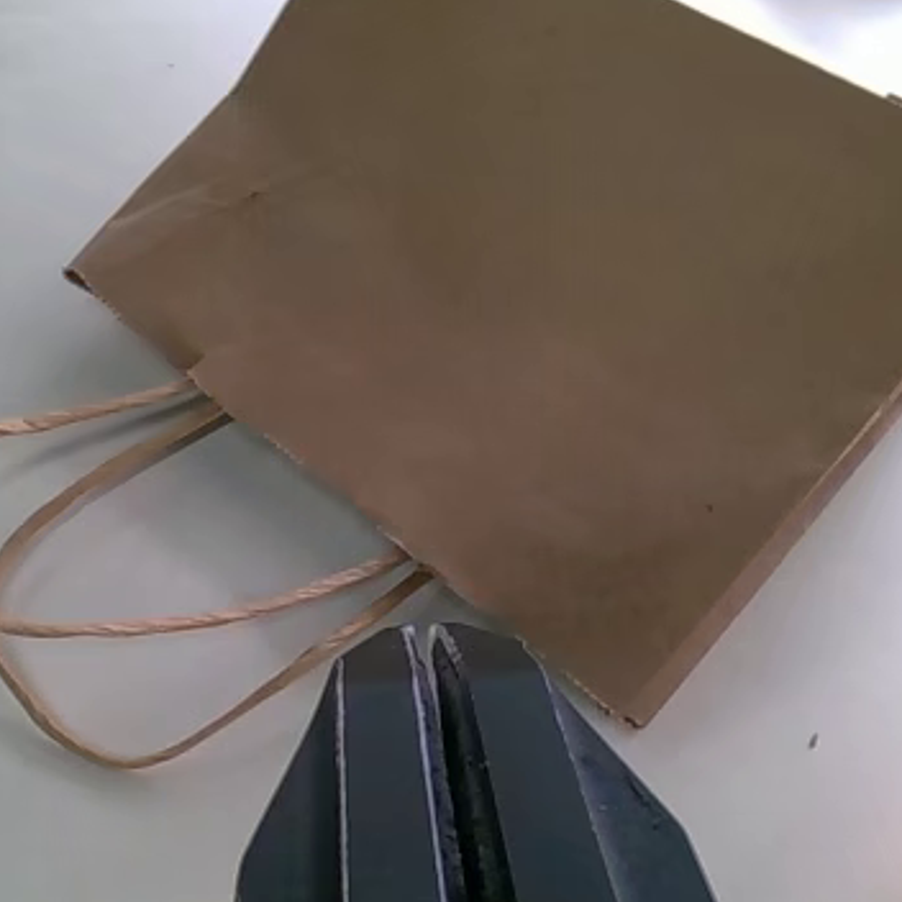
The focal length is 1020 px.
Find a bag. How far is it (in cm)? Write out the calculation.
Pixel: (608, 303)
Edge pixels: (361, 508), (734, 29)
Size in pixels = √((734 - 361)² + (508 - 29)²) = 607 px
Real size ≈ 14.5 cm
Distance = focal length · real size / size in pixels = 1020 · 14.5 / 607 = 24.4 cm
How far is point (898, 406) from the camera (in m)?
0.238
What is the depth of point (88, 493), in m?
0.265
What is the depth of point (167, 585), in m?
0.252
